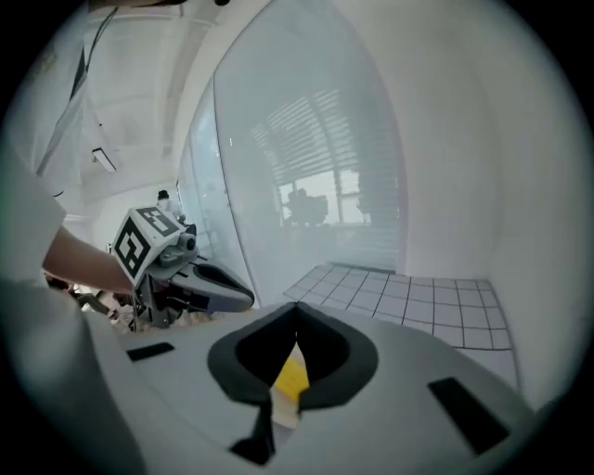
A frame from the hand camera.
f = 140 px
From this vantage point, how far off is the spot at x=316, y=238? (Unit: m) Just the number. 0.575
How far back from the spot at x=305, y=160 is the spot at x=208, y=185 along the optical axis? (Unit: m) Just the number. 0.741
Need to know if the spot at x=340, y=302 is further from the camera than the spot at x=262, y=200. no
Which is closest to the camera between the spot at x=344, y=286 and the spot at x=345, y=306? spot at x=345, y=306
